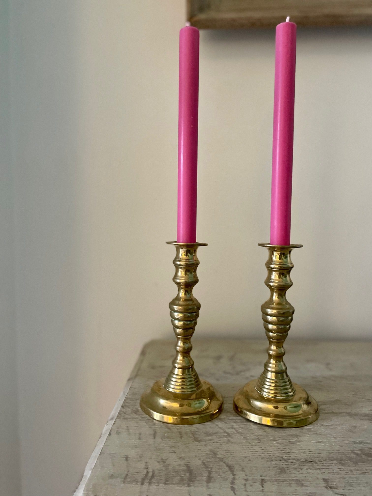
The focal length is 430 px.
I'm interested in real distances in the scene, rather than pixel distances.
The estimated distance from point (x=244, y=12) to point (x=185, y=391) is 21.8 inches.
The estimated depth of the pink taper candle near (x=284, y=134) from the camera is 18.5 inches.
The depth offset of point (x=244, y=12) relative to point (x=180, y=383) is 6.5 inches.
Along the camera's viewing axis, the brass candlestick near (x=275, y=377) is 19.0 inches out.
